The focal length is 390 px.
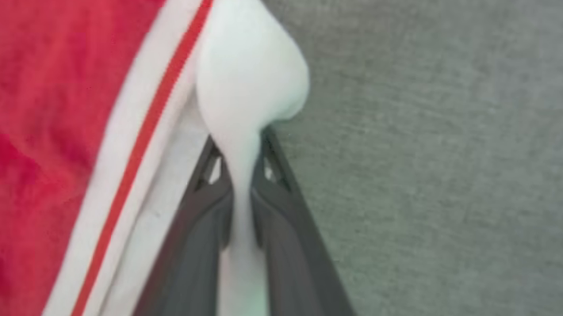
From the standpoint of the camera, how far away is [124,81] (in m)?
0.100

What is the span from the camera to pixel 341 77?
0.354 ft

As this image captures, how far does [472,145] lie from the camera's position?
4.51 inches

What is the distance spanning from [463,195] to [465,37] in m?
0.045

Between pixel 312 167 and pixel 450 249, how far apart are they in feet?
0.157

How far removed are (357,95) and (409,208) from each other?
0.120 feet

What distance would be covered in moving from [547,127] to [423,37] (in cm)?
4.4

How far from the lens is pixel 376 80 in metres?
0.109

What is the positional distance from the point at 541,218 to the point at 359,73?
6.8 cm

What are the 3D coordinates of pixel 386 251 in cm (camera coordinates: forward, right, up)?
(12.2, 3.1, -2.7)

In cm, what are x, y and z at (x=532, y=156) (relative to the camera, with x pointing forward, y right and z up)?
(11.6, 7.0, 0.1)

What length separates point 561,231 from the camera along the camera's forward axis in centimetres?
12.3

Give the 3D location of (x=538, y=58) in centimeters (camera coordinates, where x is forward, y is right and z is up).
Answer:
(11.0, 7.0, 2.8)

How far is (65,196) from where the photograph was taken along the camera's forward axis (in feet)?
0.346

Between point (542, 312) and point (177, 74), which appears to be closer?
point (177, 74)

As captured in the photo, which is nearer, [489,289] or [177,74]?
[177,74]

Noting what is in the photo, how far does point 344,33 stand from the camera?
0.105 meters

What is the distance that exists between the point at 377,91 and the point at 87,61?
0.081m

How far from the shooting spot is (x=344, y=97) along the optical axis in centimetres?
10.9

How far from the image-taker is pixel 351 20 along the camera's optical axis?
104mm
